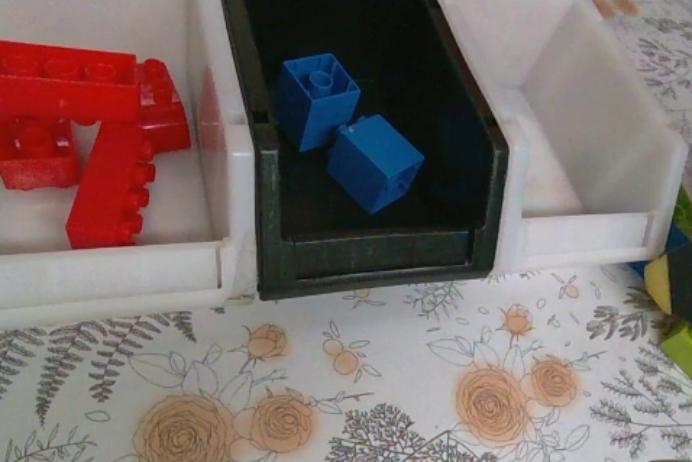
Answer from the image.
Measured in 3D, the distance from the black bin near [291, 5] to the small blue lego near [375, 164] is 109 millimetres.
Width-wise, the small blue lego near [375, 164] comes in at 50 millimetres.
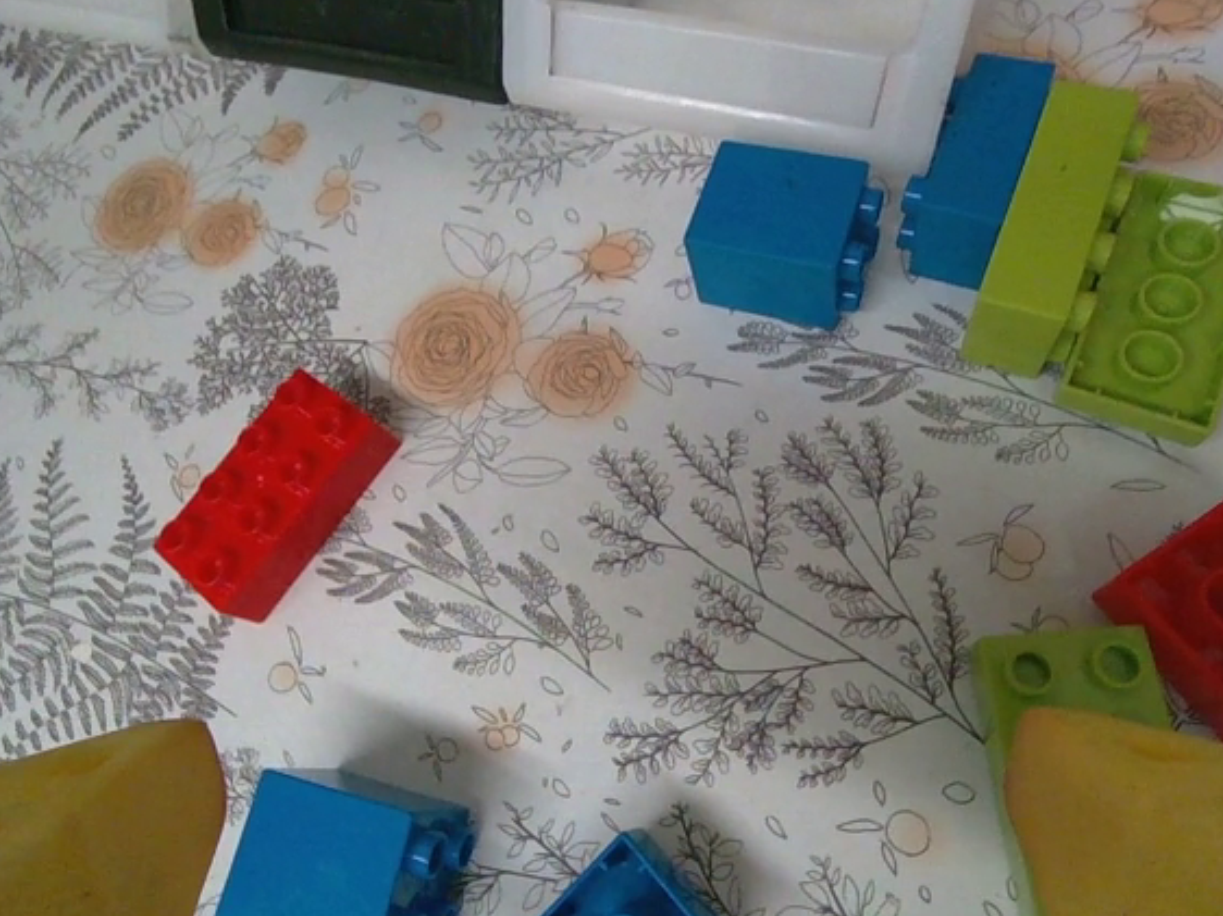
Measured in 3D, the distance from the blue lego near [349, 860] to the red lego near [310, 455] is 102 millimetres.
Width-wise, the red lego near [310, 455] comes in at 36 millimetres.
